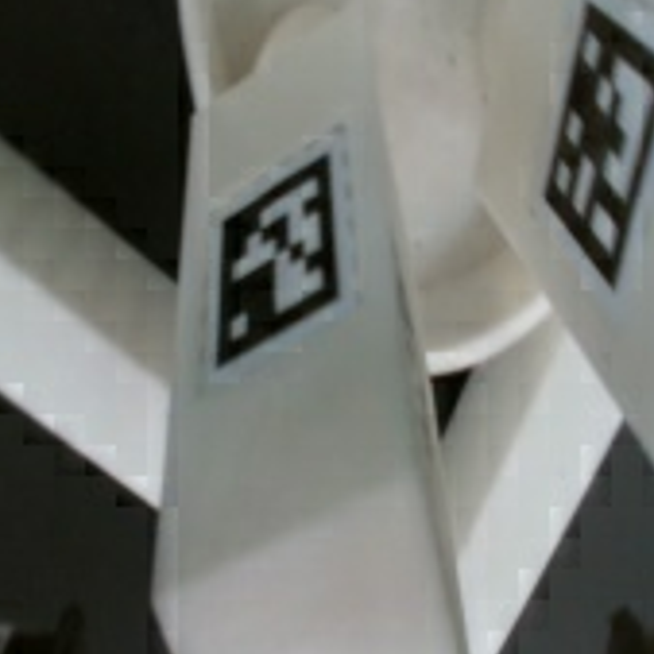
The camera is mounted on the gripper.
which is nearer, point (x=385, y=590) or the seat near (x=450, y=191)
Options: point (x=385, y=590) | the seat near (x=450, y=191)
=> point (x=385, y=590)
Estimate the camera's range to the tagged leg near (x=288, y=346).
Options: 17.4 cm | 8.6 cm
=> 8.6 cm
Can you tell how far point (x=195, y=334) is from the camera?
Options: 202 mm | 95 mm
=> 95 mm
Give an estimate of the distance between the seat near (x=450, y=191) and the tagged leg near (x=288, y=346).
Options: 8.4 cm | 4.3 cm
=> 8.4 cm
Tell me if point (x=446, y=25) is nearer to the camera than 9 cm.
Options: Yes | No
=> No
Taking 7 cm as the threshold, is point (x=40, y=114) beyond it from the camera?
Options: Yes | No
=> Yes
